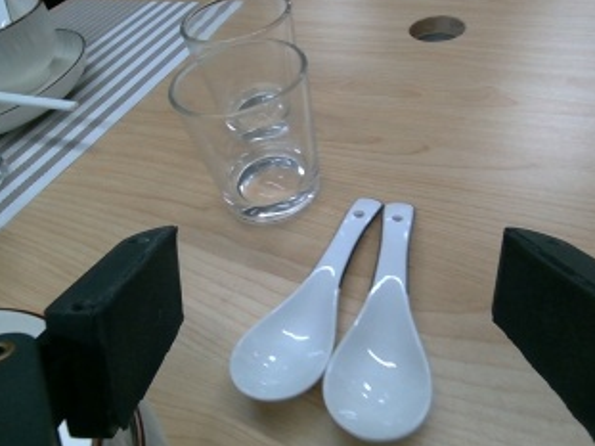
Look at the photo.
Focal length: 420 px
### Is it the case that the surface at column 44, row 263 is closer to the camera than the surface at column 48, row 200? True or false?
True

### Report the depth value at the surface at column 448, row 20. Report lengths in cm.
38.4

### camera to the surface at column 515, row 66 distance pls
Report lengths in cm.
31.9

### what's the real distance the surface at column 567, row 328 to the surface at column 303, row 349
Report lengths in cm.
12.9

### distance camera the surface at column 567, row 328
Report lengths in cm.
7.2

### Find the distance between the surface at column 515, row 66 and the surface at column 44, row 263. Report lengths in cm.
36.8

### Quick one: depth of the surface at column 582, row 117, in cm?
27.0

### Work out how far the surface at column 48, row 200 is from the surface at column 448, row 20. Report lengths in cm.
37.7

